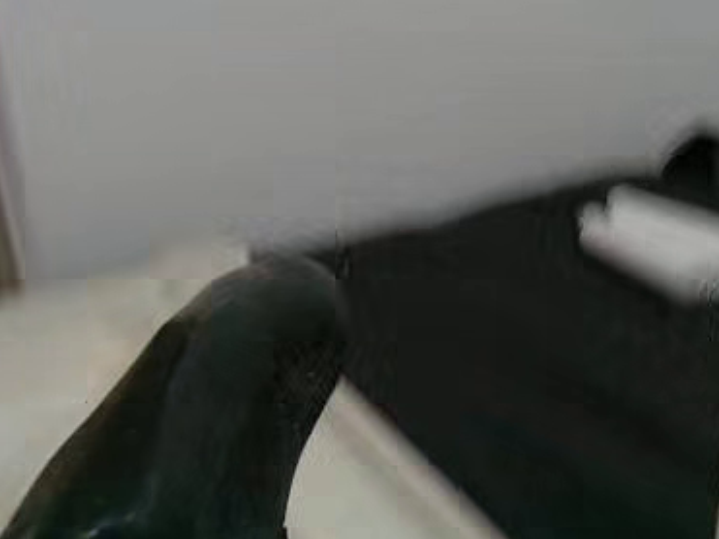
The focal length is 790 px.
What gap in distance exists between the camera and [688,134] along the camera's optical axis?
840mm

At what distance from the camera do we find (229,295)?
3.35 inches

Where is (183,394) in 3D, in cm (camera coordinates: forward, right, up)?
(6.8, -1.4, -1.0)

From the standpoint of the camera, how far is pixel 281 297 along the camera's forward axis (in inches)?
3.55

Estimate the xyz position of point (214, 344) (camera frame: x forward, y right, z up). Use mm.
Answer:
(76, -13, -7)

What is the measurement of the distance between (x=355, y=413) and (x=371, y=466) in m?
0.048

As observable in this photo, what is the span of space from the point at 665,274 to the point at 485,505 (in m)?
0.293

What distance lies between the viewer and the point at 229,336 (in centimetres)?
7.8

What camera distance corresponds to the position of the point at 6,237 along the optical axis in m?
0.588

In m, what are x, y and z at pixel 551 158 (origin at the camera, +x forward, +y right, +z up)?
(0.771, 0.195, 0.112)

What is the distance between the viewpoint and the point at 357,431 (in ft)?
1.312

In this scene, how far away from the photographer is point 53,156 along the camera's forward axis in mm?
568

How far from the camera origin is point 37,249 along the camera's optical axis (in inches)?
23.05

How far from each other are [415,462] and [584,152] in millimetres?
495

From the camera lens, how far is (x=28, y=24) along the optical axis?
1.748ft
